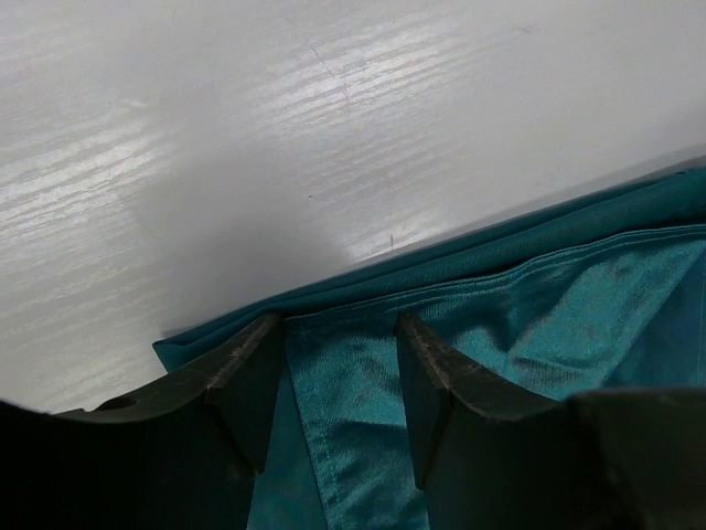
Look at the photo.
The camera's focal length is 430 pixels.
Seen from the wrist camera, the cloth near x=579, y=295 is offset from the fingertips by 10.4 cm right.
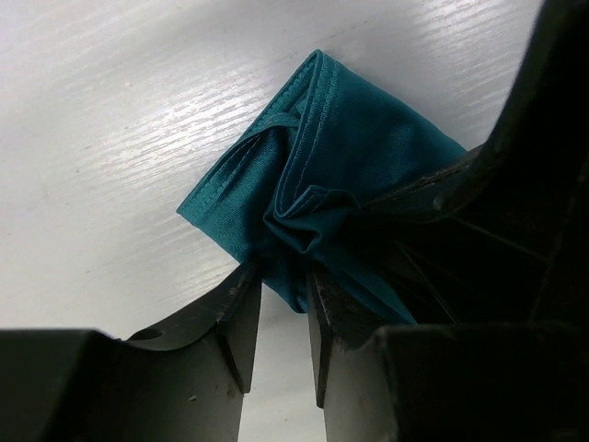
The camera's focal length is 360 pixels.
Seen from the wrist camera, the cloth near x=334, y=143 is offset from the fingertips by 1.9 cm right.
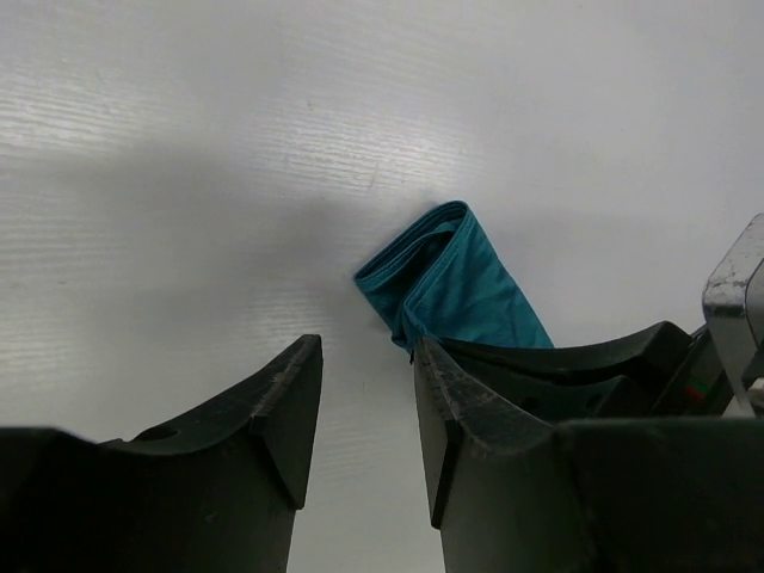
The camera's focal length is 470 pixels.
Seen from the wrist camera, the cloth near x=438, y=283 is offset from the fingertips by 3.6 cm right.
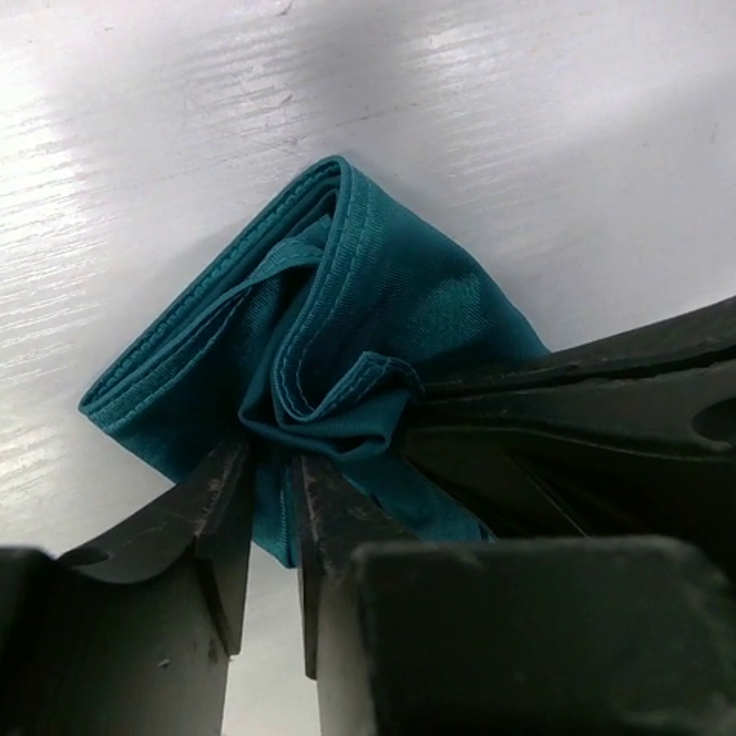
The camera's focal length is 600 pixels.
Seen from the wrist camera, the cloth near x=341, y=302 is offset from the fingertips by 1.6 cm right.
